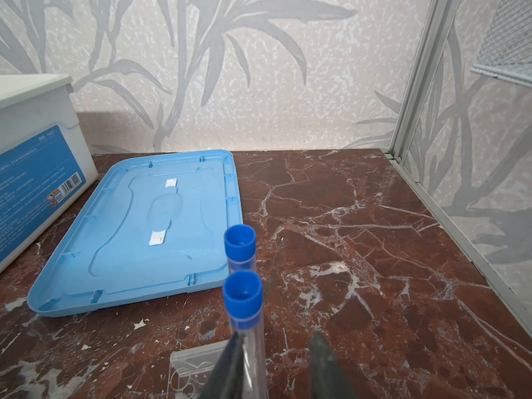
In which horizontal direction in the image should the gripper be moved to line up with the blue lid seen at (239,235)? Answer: left
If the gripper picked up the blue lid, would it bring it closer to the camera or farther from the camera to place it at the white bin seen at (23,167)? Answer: farther
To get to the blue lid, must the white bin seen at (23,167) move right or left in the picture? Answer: right
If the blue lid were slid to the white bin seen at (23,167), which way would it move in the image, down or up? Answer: up
